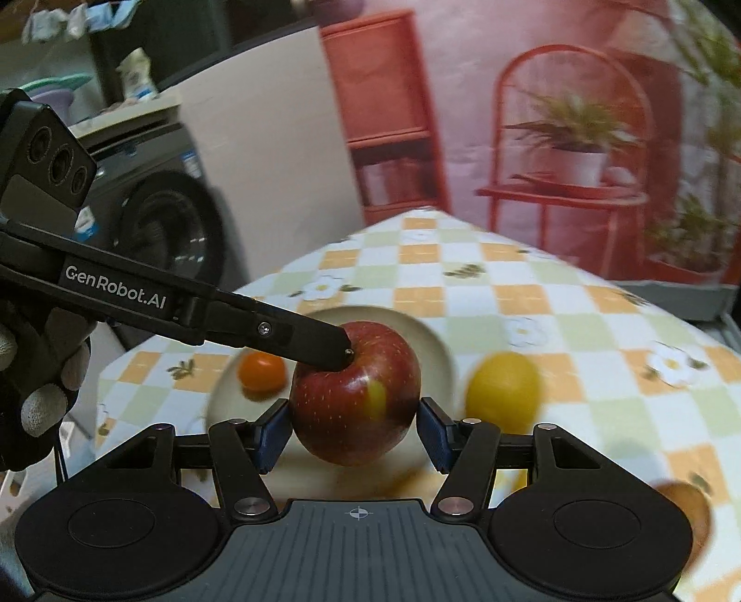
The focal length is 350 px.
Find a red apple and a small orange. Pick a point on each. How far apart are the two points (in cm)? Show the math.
Red apple: pixel (353, 415), depth ≈ 11.9 cm
Small orange: pixel (260, 373), depth ≈ 27.6 cm
Difference across the image ≈ 7.7 cm
Depth difference = 27.6 - 11.9 = 15.7 cm
Distance = √(difference across the image² + depth difference²) = √(7.7² + 15.7²) = 17.5 cm
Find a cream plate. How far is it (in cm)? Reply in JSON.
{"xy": [299, 475], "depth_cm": 21.9}
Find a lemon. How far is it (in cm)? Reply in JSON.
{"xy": [505, 387], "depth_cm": 19.0}
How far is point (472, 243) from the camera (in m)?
0.445
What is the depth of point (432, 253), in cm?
43.9
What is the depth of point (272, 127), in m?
0.996
